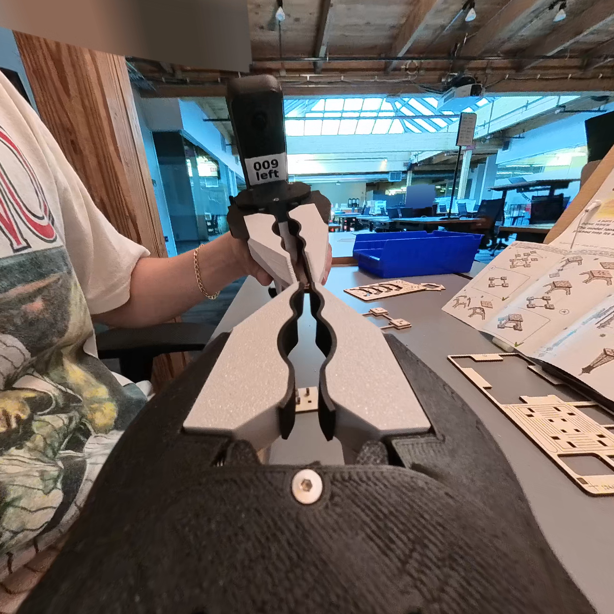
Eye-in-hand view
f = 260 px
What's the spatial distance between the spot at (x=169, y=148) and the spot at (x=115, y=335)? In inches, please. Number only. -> 229.7
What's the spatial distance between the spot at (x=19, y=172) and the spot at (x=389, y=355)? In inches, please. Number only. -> 12.1
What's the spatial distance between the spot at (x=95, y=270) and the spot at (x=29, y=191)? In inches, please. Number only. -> 4.7
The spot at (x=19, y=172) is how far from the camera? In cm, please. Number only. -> 20.4
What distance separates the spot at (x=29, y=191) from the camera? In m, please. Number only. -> 0.209
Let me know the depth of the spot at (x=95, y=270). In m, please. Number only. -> 0.313
